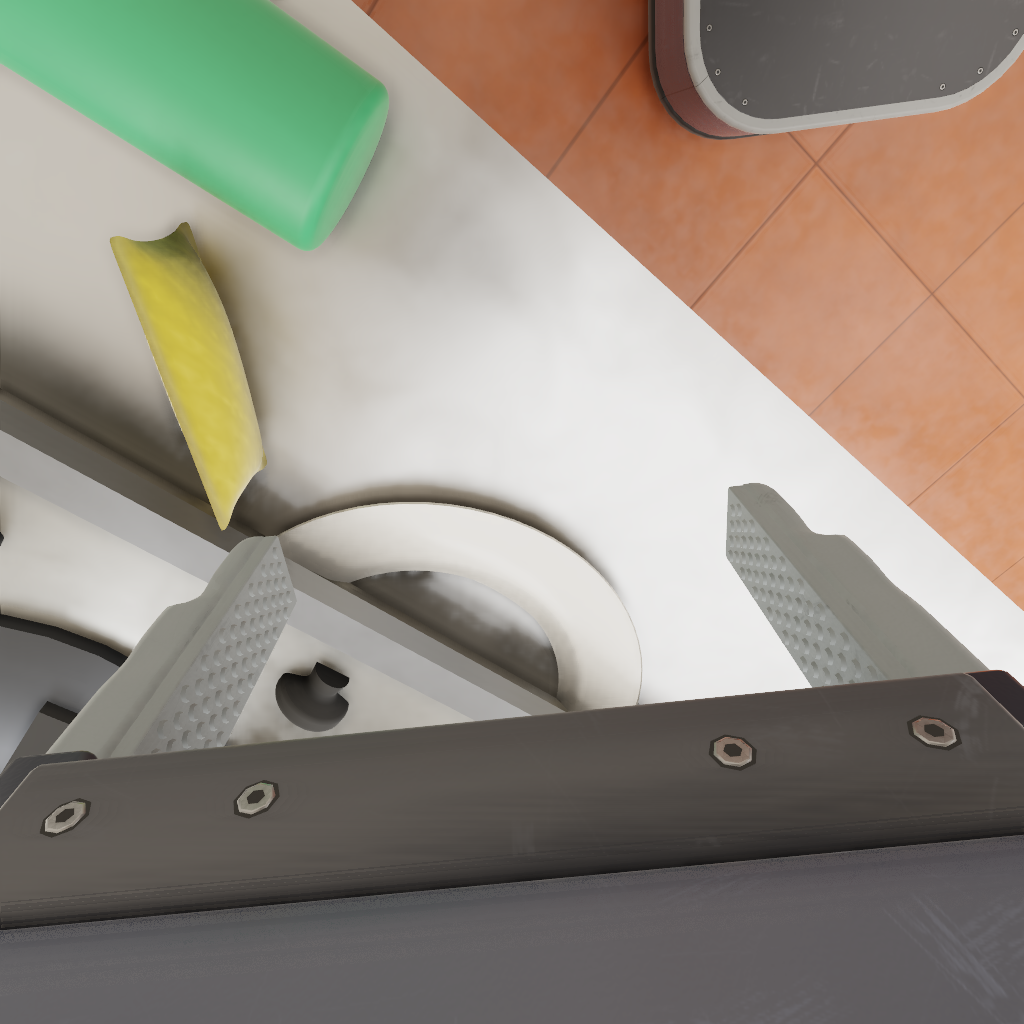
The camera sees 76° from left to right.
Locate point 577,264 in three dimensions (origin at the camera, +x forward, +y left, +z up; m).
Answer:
(0.287, -0.029, 0.110)

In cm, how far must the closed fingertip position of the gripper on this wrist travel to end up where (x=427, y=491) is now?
17.7

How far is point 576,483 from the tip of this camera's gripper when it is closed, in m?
0.180

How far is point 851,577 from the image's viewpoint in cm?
11.6

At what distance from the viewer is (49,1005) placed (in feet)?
0.169

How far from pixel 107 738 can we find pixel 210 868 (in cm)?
4.9

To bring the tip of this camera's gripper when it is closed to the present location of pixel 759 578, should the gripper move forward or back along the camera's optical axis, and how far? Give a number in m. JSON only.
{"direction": "back", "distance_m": 0.023}

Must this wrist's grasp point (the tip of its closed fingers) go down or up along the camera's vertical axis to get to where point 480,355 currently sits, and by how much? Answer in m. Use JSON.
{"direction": "up", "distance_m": 0.082}

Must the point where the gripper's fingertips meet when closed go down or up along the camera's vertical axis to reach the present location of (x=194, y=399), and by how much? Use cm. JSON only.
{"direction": "up", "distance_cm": 5.1}

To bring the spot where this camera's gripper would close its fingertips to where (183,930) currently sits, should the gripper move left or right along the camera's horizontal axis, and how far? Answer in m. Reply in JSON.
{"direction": "left", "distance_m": 0.027}

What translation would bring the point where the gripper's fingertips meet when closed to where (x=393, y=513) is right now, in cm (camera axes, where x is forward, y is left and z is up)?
(16.1, 5.8, 0.8)

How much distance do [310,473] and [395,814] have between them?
0.917 ft

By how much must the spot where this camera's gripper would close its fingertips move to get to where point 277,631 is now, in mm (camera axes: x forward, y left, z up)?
(-11, 53, -20)

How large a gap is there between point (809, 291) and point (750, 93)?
0.473 meters

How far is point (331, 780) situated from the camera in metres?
0.070

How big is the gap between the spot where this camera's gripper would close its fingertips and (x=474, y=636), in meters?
0.227

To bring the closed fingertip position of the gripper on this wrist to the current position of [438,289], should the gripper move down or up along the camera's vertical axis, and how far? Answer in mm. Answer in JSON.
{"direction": "up", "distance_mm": 107}

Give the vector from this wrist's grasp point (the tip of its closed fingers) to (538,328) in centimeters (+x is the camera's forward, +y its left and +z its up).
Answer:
(13.6, -1.4, 9.3)

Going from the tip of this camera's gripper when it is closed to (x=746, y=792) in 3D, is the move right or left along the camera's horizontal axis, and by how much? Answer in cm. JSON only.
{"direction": "right", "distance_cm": 2.4}

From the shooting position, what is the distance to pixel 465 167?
0.267m
